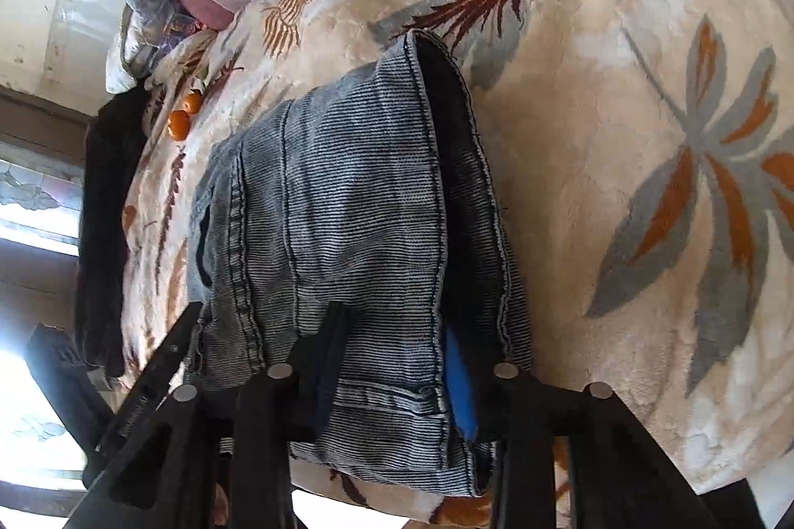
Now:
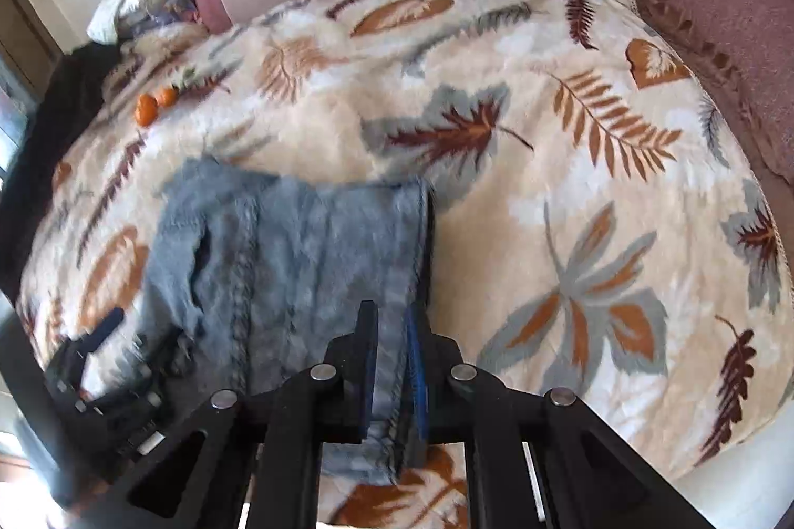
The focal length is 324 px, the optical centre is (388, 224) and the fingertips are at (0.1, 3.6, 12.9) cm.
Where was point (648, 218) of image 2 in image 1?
[755, 30]
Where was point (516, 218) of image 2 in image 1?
[595, 59]
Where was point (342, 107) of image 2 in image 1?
[344, 22]
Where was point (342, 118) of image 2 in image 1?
[347, 32]
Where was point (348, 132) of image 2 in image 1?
[358, 42]
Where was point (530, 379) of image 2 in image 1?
[681, 296]
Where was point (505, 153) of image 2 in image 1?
out of view
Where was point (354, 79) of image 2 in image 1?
out of view
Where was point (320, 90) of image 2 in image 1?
[315, 16]
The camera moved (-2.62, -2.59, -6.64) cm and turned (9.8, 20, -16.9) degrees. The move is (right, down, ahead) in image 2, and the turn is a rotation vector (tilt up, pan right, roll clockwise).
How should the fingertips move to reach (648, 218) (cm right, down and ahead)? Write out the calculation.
Same point in image 1: (755, 30)
Lens distortion: too large to triangulate
Estimated depth ≈ 20.0 cm
Right of the camera ≈ 21.1 cm
Down from the camera ≈ -0.5 cm
From the fingertips = (right, down, depth) - fingertips = (21.1, -0.5, 20.0) - (0.1, 3.6, 12.9) = (21.0, -4.1, 7.1) cm
Would the fingertips close on that exact spot? no
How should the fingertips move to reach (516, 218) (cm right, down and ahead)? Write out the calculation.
Same point in image 1: (595, 59)
Lens distortion: too large to triangulate
Estimated depth ≈ 22.1 cm
Right of the camera ≈ 9.3 cm
Down from the camera ≈ -0.4 cm
From the fingertips = (right, down, depth) - fingertips = (9.3, -0.4, 22.1) - (0.1, 3.6, 12.9) = (9.2, -4.0, 9.2) cm
Would the fingertips close on that exact spot? no
